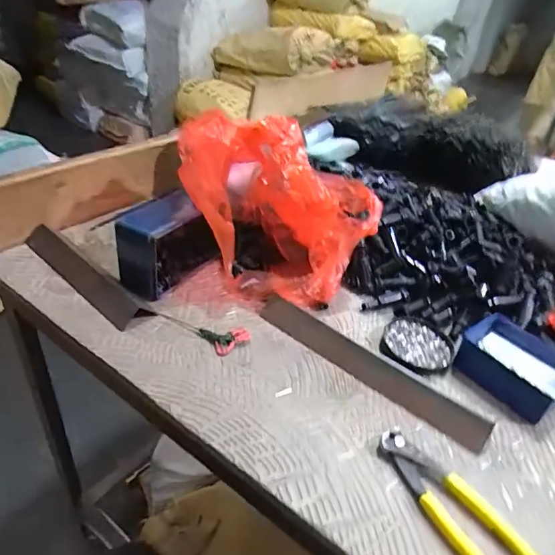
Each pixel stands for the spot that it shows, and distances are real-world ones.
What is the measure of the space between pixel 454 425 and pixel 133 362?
0.340 meters

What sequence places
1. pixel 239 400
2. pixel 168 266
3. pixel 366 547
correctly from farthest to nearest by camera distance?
pixel 168 266
pixel 239 400
pixel 366 547

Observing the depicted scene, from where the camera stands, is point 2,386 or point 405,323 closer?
point 405,323

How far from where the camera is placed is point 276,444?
42.3cm

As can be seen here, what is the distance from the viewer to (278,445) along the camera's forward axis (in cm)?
42.2

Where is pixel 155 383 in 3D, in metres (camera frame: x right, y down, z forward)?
(-0.125, 0.109, 0.463)

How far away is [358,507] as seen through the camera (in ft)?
1.257

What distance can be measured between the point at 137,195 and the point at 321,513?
1.914ft

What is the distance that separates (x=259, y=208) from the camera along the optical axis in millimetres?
709

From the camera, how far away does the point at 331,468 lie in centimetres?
41.0

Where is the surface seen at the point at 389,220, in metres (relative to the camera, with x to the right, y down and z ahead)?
(0.175, -0.090, 0.708)

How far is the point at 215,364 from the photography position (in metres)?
0.498

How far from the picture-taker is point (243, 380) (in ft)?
1.582

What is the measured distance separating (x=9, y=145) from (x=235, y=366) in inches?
98.57

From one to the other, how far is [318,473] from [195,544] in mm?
752

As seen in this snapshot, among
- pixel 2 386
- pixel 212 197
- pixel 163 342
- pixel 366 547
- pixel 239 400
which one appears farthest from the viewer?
pixel 2 386

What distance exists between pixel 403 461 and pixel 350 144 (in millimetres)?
774

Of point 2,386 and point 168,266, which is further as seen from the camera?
point 2,386

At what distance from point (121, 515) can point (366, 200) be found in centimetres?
108.0

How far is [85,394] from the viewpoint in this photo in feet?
3.818

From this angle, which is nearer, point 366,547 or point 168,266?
point 366,547

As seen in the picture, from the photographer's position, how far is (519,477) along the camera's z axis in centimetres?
42.7

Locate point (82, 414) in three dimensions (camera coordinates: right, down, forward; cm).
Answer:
(-51.3, 36.0, 118.8)
